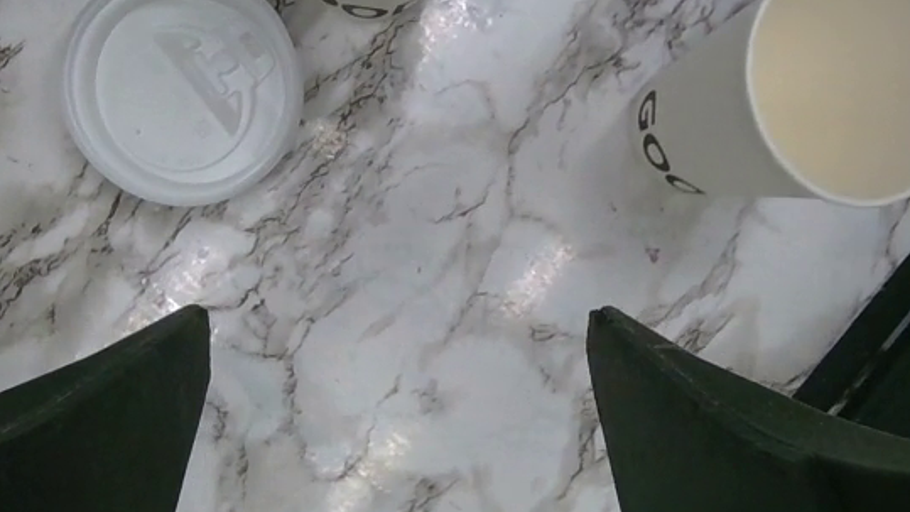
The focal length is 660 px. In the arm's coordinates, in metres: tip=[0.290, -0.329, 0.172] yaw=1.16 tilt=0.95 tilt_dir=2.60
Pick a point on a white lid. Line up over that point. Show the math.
White lid: pixel (183, 80)
Where the gripper would land: (353, 304)
Offset right in the image ≈ -0.072 m
Offset up in the image ≈ 0.092 m
Image right, in the arm's axes = (cos(yaw), sin(yaw)) = (cos(1.16), sin(1.16)) = (0.399, 0.917)
Image up, in the arm's axes = (-sin(yaw), cos(yaw)) = (-0.917, 0.399)
Move = offset right × image right + offset up × image up = -0.072 × (0.399, 0.917) + 0.092 × (-0.917, 0.399) = (-0.113, -0.029) m
New position = tip + move = (0.290, -0.329) + (-0.113, -0.029) = (0.177, -0.358) m
Length of the move = √((-0.113)² + (-0.029)²) = 0.117 m
Lined up already (within 0.02 m)? 0.117 ≥ 0.02, so no
